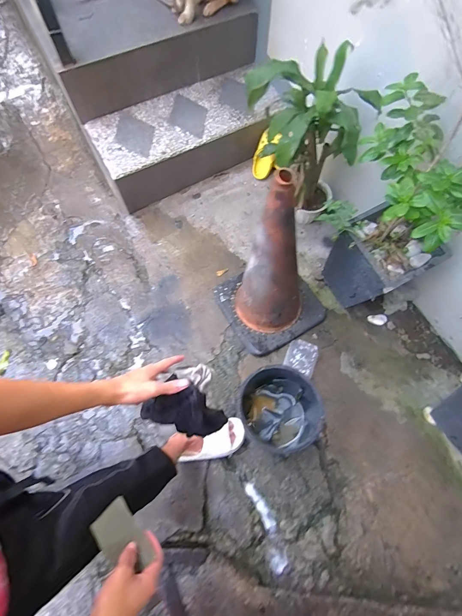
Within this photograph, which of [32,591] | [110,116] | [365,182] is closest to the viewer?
[32,591]

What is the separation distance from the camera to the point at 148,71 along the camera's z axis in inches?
60.28

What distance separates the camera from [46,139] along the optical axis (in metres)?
2.14

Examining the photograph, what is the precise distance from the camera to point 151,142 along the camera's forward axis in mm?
1551

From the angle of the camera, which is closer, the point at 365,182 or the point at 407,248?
the point at 407,248

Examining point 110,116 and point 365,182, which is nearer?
point 110,116

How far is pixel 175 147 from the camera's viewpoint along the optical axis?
1539 mm

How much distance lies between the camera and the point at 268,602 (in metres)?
0.99

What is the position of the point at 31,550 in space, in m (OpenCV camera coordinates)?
(-0.308, 0.374, 0.493)

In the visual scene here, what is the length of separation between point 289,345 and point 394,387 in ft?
1.50

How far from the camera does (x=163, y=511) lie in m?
1.08

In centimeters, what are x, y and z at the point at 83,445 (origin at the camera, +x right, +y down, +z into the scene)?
(-58.5, 54.6, 126.6)

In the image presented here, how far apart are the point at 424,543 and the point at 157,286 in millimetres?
1454

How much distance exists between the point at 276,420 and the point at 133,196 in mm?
1290

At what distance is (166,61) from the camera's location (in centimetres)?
153.2

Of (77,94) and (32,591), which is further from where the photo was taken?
(77,94)

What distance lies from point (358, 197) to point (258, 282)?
58.69 inches

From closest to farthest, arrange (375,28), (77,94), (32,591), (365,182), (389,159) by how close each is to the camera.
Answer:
1. (32,591)
2. (389,159)
3. (375,28)
4. (77,94)
5. (365,182)

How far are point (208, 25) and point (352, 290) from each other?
1.40 m

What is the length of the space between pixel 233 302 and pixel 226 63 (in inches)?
48.92

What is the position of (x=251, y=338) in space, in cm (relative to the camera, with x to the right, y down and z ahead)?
(9.0, 13.1, 138.1)

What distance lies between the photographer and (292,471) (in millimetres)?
1167

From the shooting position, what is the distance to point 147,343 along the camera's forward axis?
142.1 centimetres
